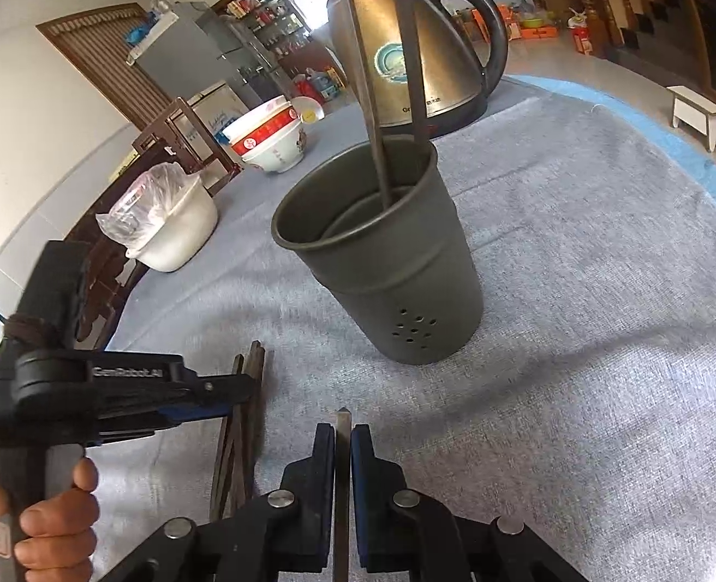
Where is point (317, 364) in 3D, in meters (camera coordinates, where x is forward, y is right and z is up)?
(0.218, -0.027, -0.048)

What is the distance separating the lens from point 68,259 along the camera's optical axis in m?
0.121

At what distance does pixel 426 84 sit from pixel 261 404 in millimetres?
343

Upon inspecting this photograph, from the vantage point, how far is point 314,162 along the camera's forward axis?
0.469 m

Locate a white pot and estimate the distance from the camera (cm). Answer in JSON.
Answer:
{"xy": [169, 227], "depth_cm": 43.6}

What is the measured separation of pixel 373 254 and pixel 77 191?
213.1 centimetres

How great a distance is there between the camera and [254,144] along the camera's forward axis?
45.0cm

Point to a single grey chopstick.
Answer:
[341, 505]

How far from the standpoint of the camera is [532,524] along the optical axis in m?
0.102

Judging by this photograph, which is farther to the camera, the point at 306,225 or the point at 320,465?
the point at 306,225

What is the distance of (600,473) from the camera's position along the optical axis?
10.0cm

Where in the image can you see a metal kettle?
(444, 57)

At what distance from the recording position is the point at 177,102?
1.267 metres

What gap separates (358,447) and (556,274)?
15.2 cm

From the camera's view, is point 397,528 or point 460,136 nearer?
point 397,528

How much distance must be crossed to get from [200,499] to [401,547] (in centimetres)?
19.5

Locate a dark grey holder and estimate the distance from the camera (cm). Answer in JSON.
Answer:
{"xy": [387, 265], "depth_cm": 12.5}

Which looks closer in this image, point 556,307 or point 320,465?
point 320,465

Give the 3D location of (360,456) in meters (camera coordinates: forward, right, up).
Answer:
(0.100, 0.001, -0.054)

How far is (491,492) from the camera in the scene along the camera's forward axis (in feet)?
0.392

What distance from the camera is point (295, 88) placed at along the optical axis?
339.6cm
